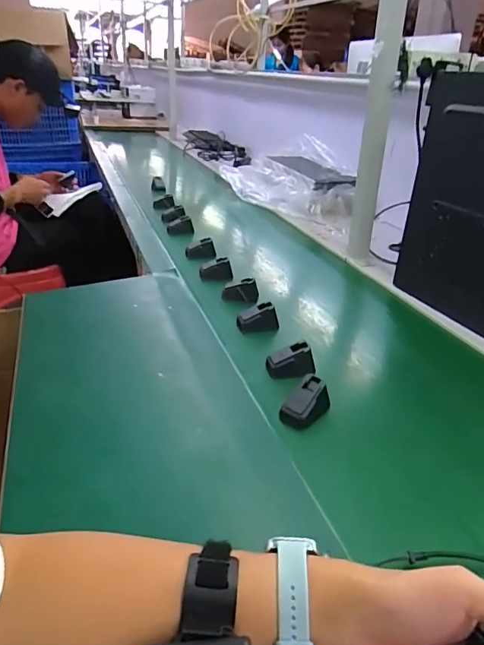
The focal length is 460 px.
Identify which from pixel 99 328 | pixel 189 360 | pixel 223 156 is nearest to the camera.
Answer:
pixel 189 360

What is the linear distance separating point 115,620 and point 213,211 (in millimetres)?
1579

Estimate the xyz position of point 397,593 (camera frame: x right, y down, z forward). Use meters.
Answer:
(0.097, 0.169, 0.303)

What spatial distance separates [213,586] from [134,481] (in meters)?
0.233

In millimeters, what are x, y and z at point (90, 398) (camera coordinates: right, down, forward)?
(-206, 102, 639)

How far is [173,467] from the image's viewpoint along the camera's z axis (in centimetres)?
53.5

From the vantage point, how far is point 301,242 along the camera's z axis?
125.9cm

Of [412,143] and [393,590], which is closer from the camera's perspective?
[393,590]

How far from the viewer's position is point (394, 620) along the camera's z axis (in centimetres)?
30.1

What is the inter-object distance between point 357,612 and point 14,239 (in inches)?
64.22

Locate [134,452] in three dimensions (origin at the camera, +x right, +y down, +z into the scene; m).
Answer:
(-0.128, 0.152, 0.559)

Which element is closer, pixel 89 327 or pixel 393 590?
pixel 393 590

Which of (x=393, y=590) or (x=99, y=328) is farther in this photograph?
(x=99, y=328)

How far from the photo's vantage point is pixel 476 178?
73.3 cm

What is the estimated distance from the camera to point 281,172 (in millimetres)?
1498

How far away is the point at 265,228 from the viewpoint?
1.510 metres

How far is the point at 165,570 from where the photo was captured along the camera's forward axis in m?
0.326

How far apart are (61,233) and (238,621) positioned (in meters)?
1.584

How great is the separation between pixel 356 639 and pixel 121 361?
49.1 centimetres

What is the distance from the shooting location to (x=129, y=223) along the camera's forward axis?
50.76 inches

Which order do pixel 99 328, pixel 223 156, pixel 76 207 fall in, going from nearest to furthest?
pixel 99 328, pixel 76 207, pixel 223 156

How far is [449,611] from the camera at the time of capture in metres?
0.286

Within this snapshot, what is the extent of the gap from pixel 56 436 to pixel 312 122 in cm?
154.8
